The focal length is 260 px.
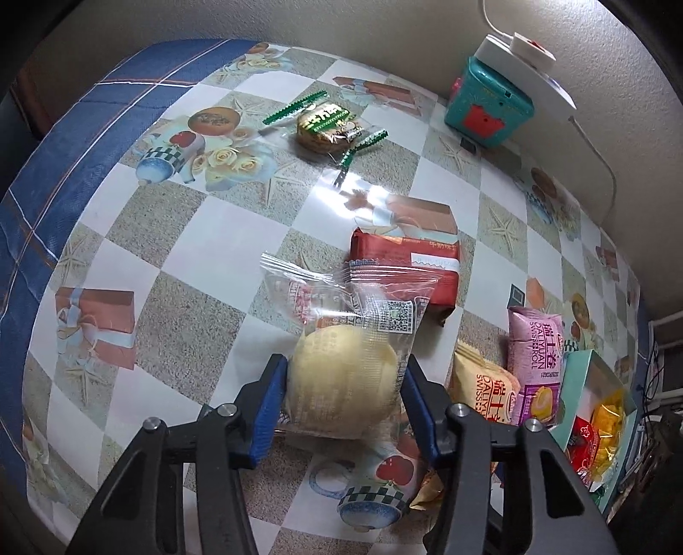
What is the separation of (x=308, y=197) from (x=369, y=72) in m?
0.216

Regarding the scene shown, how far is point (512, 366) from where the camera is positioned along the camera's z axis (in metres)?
0.154

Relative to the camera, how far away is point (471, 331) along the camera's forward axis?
0.171 metres

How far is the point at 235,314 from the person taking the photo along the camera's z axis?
0.471 ft

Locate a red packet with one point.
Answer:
(437,282)

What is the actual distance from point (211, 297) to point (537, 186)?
0.371 m

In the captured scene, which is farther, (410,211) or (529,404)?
(410,211)

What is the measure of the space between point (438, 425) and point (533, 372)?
0.121 m

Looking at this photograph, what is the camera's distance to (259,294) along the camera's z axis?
0.149 meters

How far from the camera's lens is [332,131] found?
0.551 ft

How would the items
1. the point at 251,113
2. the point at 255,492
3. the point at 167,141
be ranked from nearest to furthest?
1. the point at 255,492
2. the point at 167,141
3. the point at 251,113

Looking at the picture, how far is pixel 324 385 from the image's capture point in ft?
0.338

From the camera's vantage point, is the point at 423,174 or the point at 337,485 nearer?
the point at 337,485

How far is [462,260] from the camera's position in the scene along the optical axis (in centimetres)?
18.4

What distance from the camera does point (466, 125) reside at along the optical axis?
0.726 feet

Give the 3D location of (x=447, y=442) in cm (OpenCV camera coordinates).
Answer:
(3.3, 4.6, 6.6)

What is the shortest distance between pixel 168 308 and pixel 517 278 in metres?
0.268

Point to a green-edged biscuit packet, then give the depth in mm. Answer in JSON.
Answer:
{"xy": [327, 125], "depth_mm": 169}

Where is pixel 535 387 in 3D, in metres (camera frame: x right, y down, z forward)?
(0.133, 0.064, 0.134)

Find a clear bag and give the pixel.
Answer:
(341, 383)
